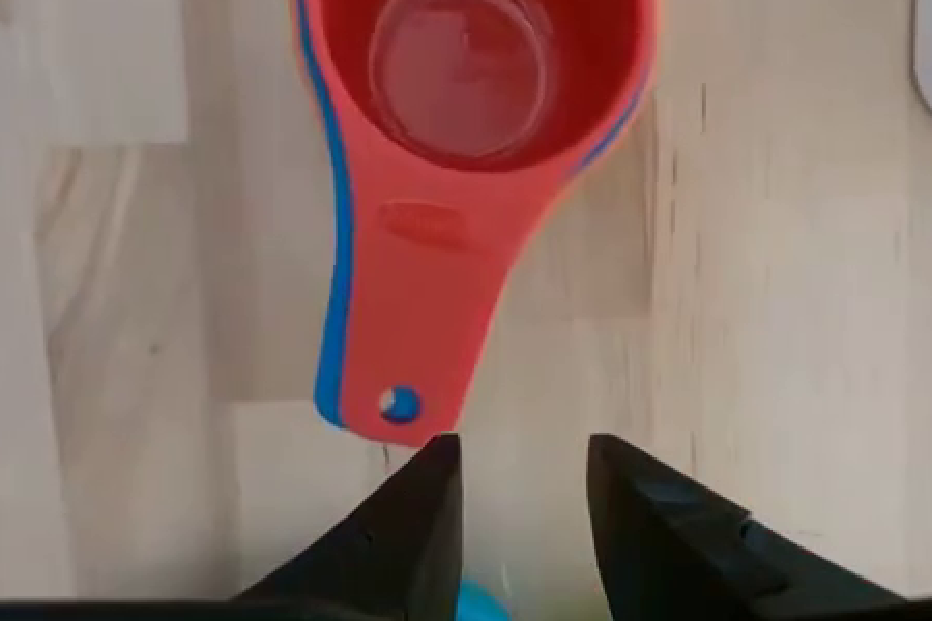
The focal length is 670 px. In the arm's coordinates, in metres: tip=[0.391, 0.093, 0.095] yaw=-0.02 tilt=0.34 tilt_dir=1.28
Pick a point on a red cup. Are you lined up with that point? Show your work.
Red cup: at (464, 50)
Going straight down, the gripper lands at: (472, 394)
Offset right in the picture: about -0.005 m
Offset up in the picture: about 0.098 m
Picture right, in the arm's axes = (cos(yaw), sin(yaw)) = (cos(-0.02), sin(-0.02)) = (1.000, -0.020)
Picture up, in the arm's axes = (-sin(yaw), cos(yaw)) = (0.020, 1.000)
Move = offset right * picture right + offset up * picture up = -0.005 * (1.000, -0.020) + 0.098 * (0.020, 1.000) = (-0.003, 0.098) m
Target = tip + move = (0.391, 0.093) + (-0.003, 0.098) = (0.388, 0.191) m
Length of the move = sqrt((-0.003)^2 + 0.098^2) = 0.098 m
Lined up (within 0.02 m)? 0.098 >= 0.02, so no
